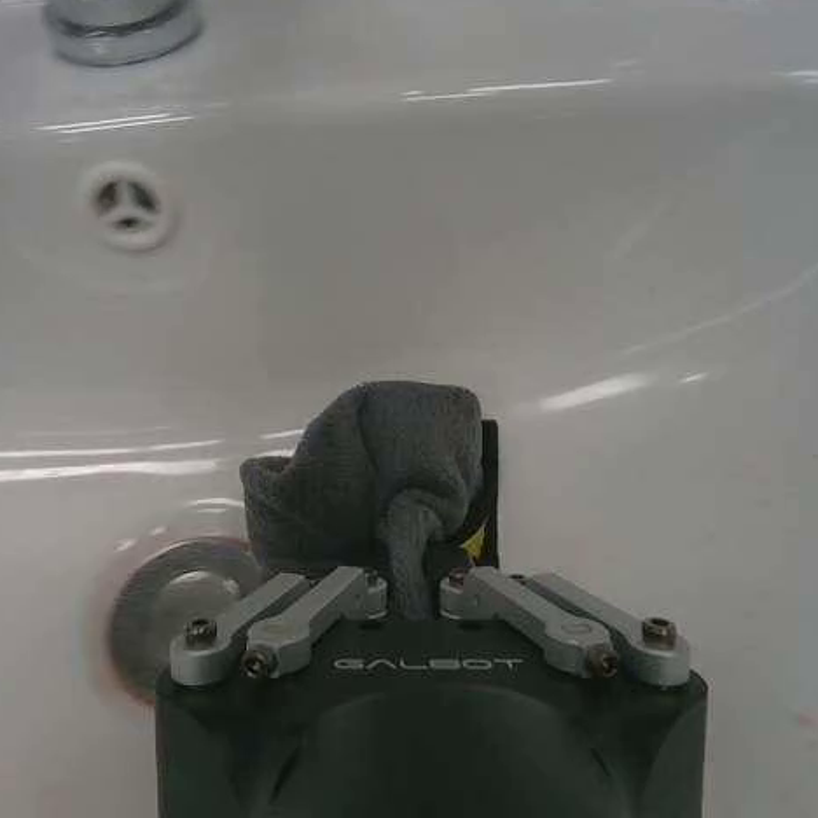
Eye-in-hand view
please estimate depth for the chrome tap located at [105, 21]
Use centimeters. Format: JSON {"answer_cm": 22.7}
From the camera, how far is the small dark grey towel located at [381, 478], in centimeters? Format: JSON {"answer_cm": 18.6}
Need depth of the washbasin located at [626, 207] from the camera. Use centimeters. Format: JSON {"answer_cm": 23.9}
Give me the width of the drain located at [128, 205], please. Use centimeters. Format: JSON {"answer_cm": 2.8}
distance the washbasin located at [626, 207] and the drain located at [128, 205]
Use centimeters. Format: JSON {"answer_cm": 17.1}
